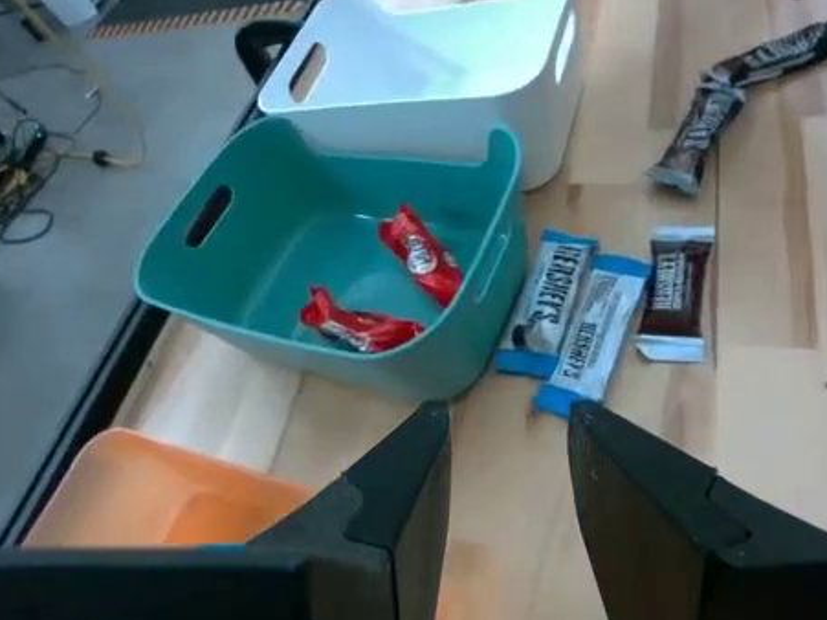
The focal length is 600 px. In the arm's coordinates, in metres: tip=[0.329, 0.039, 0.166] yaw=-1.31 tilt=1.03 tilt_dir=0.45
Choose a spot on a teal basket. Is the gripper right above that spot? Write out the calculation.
Teal basket: at (455, 338)
Going straight down, the gripper lands at: (606, 612)
Gap right in the picture ≈ -0.045 m
Gap up in the picture ≈ 0.103 m
Picture right, in the arm's axes = (cos(yaw), sin(yaw)) = (cos(-1.31), sin(-1.31)) = (0.258, -0.966)
Picture up, in the arm's axes = (-sin(yaw), cos(yaw)) = (0.966, 0.258)
Move = gap right × picture right + gap up × picture up = -0.045 × (0.258, -0.966) + 0.103 × (0.966, 0.258) = (0.088, 0.070) m
Target = tip + move = (0.329, 0.039) + (0.088, 0.070) = (0.417, 0.109) m
Distance to move = √(0.088² + 0.070²) = 0.112 m
Lined up (within 0.02 m)? 0.112 ≥ 0.02, so no
